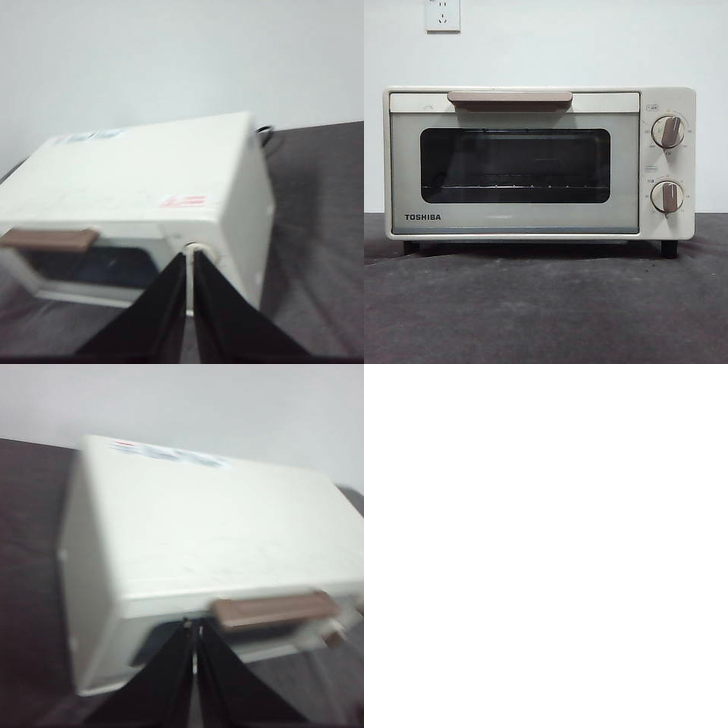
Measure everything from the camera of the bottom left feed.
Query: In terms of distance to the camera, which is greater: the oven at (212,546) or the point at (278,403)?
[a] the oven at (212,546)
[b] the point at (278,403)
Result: b
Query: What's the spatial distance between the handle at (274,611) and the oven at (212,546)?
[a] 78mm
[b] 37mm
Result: a
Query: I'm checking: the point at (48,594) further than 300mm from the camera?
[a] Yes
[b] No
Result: a
